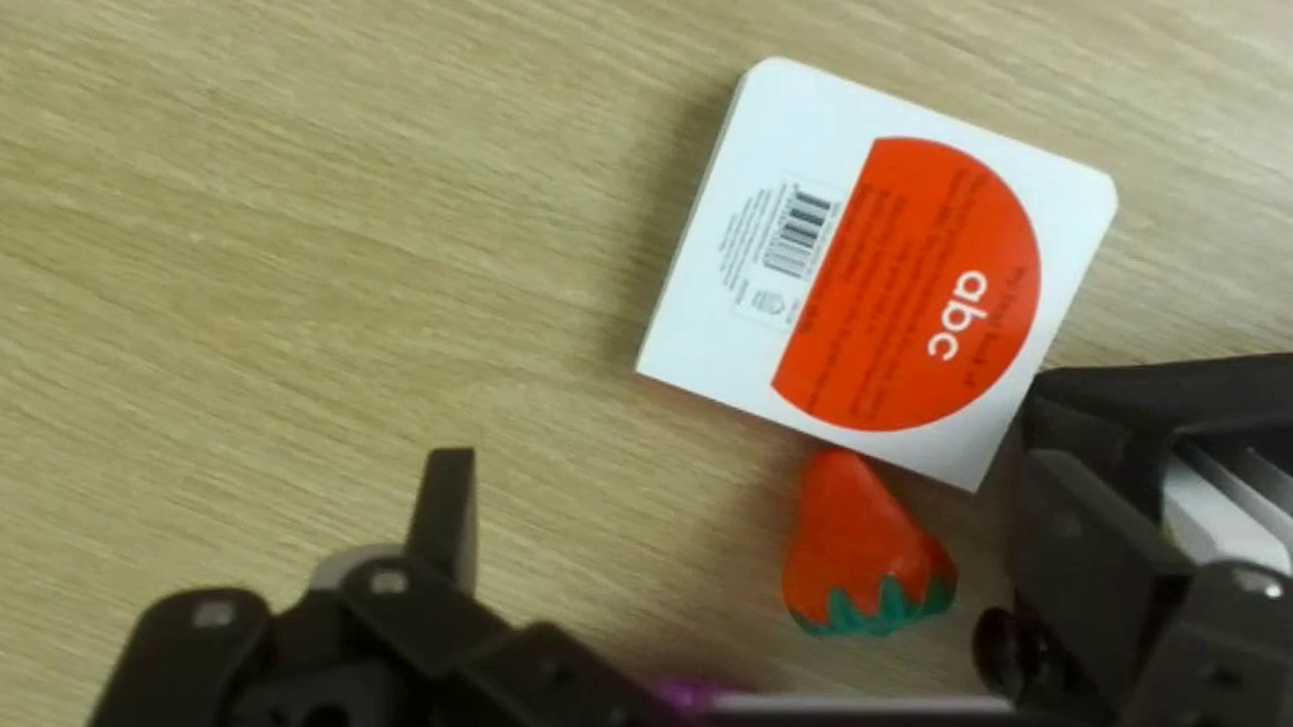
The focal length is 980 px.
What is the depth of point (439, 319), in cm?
28.3
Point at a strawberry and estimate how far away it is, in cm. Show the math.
Position in the image: (861, 539)
Edges: (789, 536), (954, 563)
Size in pixels = √((954 - 789)² + (563 - 536)²) = 167 px
Actual size ≈ 4.2 cm
Depth = focal length × actual size / size in pixels = 980 × 4.2 / 167 = 24.6 cm
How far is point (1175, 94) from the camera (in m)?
0.266
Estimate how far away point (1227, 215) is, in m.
0.270
